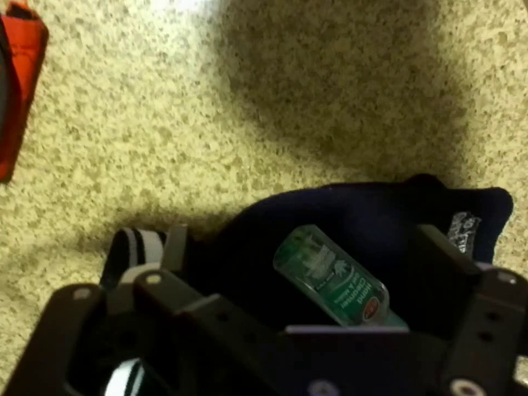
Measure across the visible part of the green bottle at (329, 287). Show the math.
Real span: about 3.9 cm
Edge pixels: (315, 304), (354, 260)
Apparent span = sqrt((354 - 315)^2 + (304 - 260)^2) = 59 px
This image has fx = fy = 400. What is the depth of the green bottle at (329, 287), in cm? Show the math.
Distance from the camera = focal length * real span / apparent span = 400 * 3.9 / 59 = 26.4 cm
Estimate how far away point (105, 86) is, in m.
0.262
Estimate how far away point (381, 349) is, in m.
0.091
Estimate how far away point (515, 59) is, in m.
0.281
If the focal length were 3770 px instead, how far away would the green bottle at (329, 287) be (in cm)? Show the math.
Distance from the camera = focal length * real span / apparent span = 3770 * 3.9 / 59 = 249.2 cm
